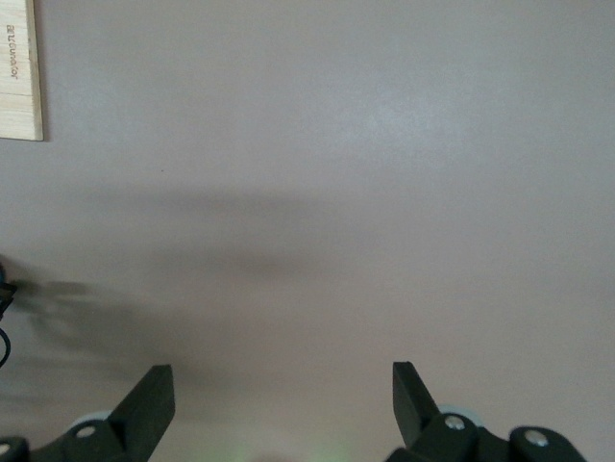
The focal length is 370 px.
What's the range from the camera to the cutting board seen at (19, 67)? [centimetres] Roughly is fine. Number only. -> 53
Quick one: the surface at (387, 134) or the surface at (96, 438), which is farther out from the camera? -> surface at (387, 134)
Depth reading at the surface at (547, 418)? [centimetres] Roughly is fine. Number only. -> 62
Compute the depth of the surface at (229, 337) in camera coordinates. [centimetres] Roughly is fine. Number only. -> 62
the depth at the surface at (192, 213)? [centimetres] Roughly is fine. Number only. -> 58
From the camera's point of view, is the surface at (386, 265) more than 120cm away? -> no
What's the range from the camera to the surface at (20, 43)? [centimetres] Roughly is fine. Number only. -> 53
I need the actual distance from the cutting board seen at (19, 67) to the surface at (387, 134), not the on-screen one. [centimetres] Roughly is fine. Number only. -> 54
